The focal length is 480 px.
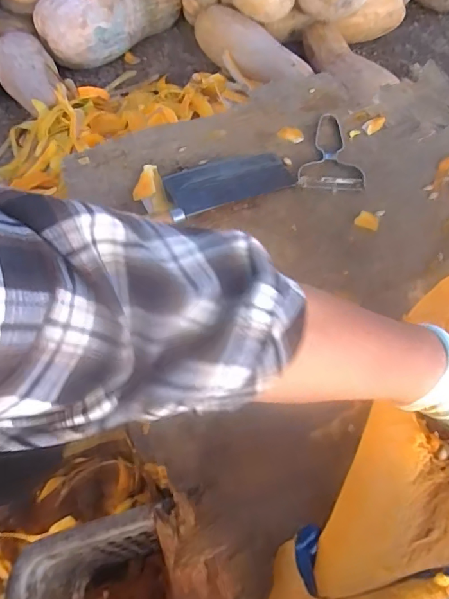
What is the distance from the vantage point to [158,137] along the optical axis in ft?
2.26

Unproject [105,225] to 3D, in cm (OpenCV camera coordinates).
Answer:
(-5.5, -3.6, 21.7)

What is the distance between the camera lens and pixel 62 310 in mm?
198

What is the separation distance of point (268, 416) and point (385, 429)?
129 millimetres

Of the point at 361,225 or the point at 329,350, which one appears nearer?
the point at 329,350

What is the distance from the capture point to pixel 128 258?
22.7 centimetres

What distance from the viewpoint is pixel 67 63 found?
3.710ft

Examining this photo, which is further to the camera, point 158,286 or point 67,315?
point 158,286

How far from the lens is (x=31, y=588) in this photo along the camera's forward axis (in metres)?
0.47

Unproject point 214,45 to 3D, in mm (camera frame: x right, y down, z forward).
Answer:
(-25, -668, 1168)

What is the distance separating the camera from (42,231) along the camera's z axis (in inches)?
8.03

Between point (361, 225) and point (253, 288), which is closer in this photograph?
point (253, 288)

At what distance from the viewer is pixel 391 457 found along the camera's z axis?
1.340ft

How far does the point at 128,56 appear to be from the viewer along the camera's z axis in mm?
1235

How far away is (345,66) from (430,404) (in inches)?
38.73

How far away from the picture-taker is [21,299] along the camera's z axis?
0.18 metres

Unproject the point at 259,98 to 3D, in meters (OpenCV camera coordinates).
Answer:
(0.057, -0.330, 0.735)

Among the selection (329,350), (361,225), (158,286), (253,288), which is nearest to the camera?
(158,286)

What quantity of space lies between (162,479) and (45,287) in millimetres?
332

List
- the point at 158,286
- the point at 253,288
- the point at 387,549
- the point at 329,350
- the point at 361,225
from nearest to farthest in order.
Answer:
the point at 158,286 → the point at 253,288 → the point at 329,350 → the point at 387,549 → the point at 361,225

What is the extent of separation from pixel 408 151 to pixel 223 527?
1.783ft

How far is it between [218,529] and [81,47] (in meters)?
1.11

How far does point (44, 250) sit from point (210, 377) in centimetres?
10.7
